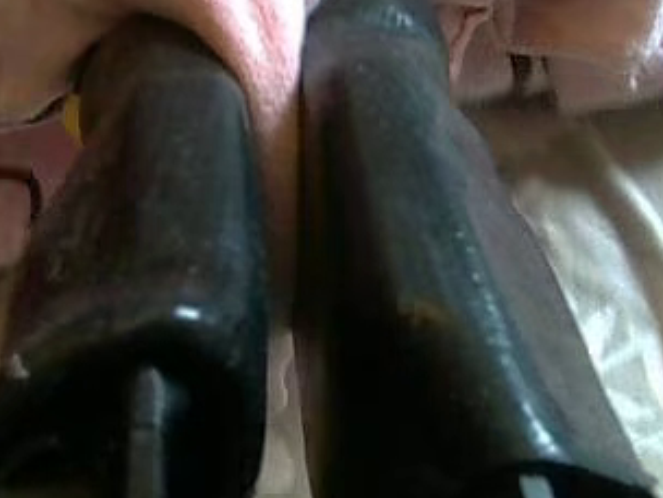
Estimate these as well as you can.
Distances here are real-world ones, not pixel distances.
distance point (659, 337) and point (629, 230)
1.7 in
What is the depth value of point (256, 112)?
2.6 in
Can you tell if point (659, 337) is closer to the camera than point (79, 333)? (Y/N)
N
